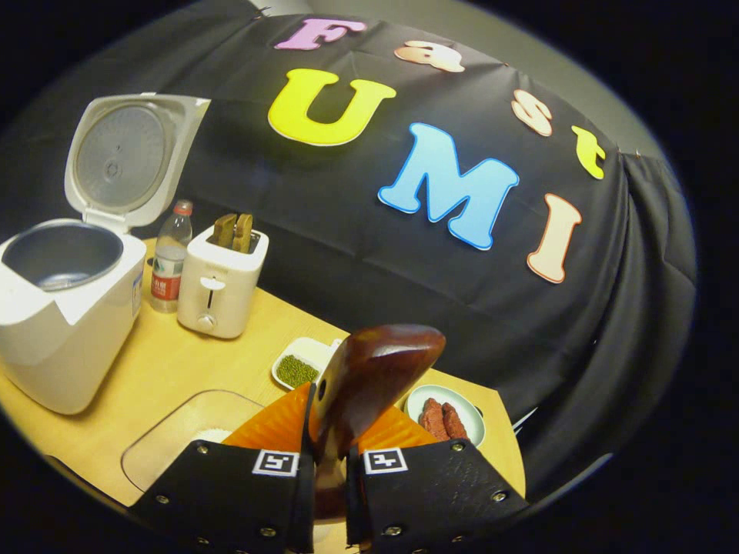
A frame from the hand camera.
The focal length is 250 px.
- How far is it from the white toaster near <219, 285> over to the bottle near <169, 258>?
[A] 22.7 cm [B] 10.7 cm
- B
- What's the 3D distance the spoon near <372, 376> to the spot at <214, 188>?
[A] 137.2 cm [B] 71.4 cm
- B
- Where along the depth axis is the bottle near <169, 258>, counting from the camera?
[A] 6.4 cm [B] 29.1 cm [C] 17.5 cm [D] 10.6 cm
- B
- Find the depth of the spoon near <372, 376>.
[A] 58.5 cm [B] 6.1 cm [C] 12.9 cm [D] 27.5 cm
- B
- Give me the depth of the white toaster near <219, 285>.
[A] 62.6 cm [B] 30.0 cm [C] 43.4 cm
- B
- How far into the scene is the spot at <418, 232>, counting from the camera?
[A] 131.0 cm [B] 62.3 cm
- B
